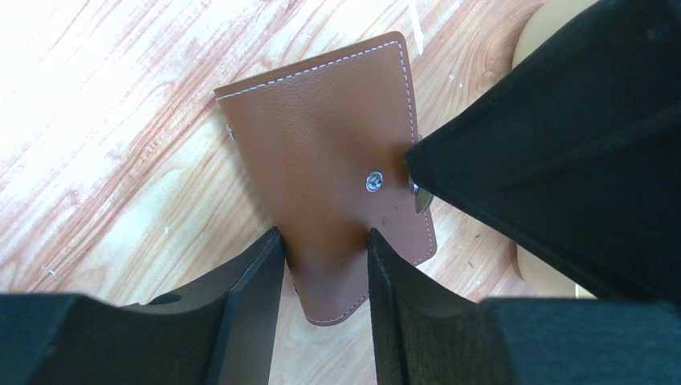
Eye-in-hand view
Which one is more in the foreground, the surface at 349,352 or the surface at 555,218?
the surface at 555,218
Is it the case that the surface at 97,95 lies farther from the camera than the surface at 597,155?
yes
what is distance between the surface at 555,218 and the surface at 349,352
14.2 cm
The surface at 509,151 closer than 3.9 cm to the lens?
no
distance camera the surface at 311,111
11.8 cm
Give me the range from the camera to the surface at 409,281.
8.7 cm
